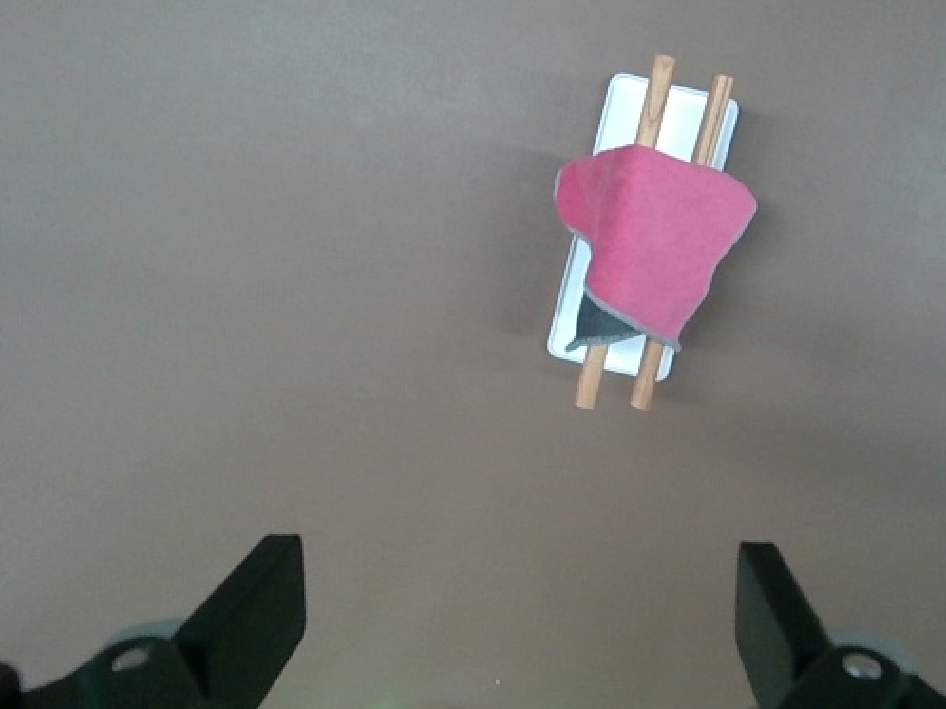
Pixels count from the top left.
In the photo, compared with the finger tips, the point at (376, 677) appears lower.
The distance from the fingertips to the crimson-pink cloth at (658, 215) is 35 cm.
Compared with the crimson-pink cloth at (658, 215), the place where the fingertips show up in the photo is lower.
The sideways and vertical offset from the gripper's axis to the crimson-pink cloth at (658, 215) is 7 cm right and 9 cm up.
